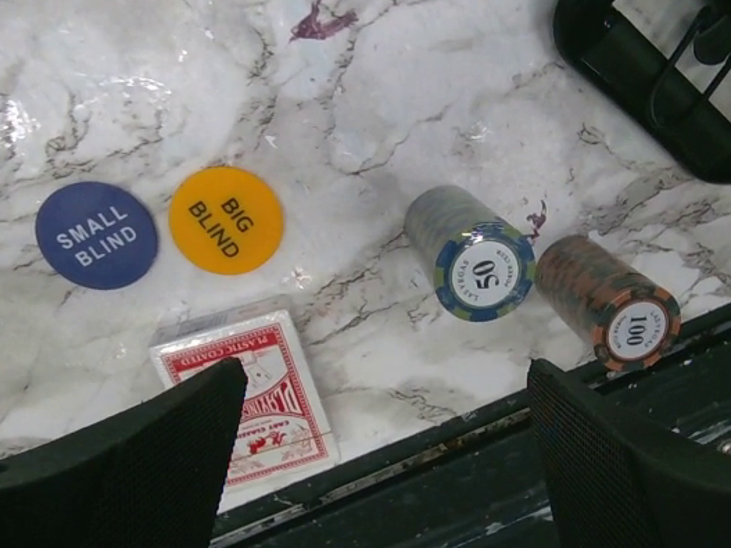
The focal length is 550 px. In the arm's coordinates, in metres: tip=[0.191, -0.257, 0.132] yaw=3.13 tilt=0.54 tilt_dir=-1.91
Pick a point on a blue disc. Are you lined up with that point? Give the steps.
Blue disc: pixel (95, 230)
Where the gripper would land: (346, 252)
Gap right in the image: about -0.108 m
Gap up in the image: about 0.017 m
Image right, in the arm's axes = (cos(yaw), sin(yaw)) = (cos(3.13), sin(3.13)) = (-1.000, 0.012)
Image up, in the arm's axes = (-sin(yaw), cos(yaw)) = (-0.012, -1.000)
Move = gap right * image right + gap up * image up = -0.108 * (-1.000, 0.012) + 0.017 * (-0.012, -1.000) = (0.108, -0.018) m
New position = tip + move = (0.191, -0.257) + (0.108, -0.018) = (0.299, -0.275) m
Distance to move = sqrt(0.108^2 + (-0.018)^2) = 0.109 m
Lined up (within 0.02 m)? 0.109 >= 0.02, so no
